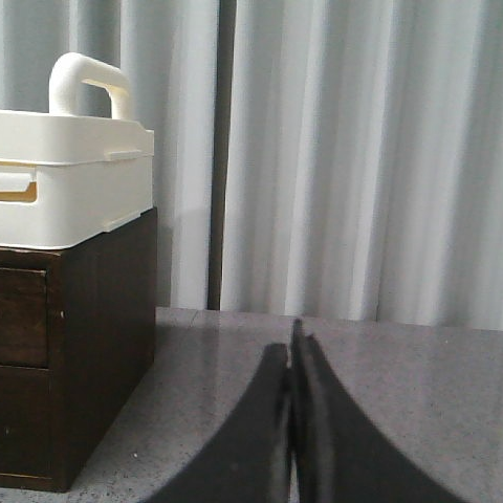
Question: gap between jaw tips and the white handle seen at (x=74, y=68)? Report lengths in centimetres. Round it.
Answer: about 39 cm

Question: By how much, and which way, is the drawer seen at (x=5, y=299) off to the side of the gripper? Report lengths in centimetres. Round it.
Answer: left: 22 cm

Question: fingertips to the drawer seen at (x=5, y=299), forward component along the approach axis only? Report lengths in centimetres. Round it.
Answer: about 25 cm

